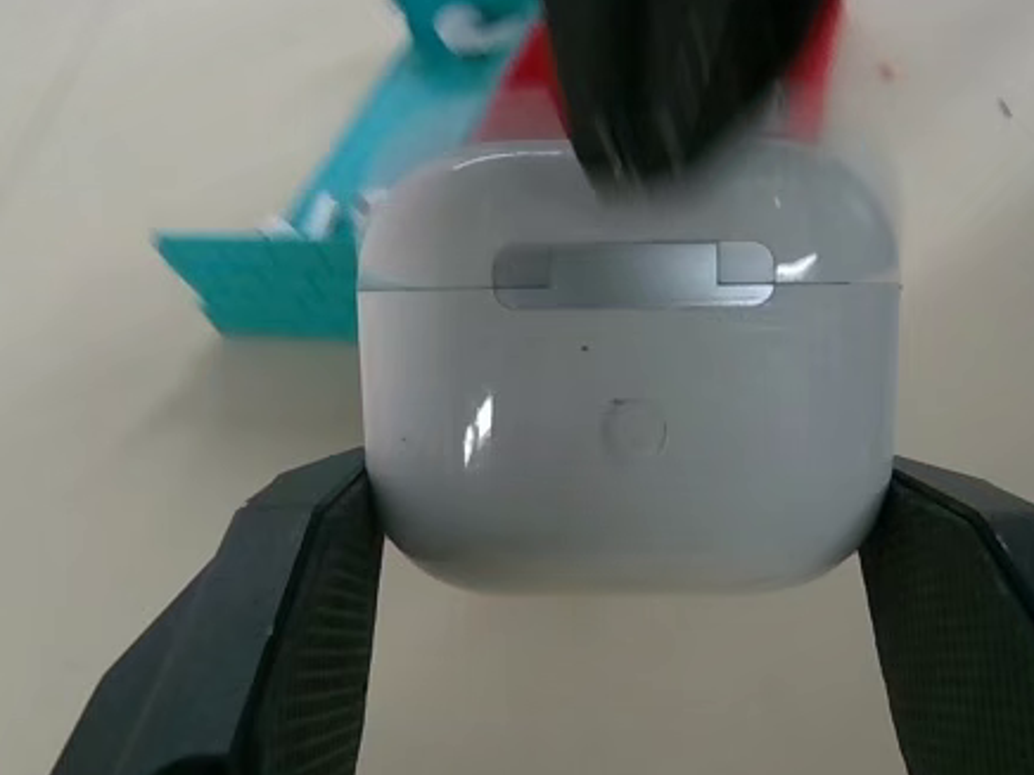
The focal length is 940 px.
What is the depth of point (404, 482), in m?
0.090
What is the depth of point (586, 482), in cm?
8.7
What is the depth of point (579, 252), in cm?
8.5
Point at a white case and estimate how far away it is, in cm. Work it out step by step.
Location: (627, 382)
Opposite edges: (362, 373), (898, 362)
Span in pixels = √((898 - 362)² + (373 - 362)²) = 536 px
Real span ≈ 5.2 cm
Distance = focal length × real span / span in pixels = 940 × 5.2 / 536 = 9.1 cm
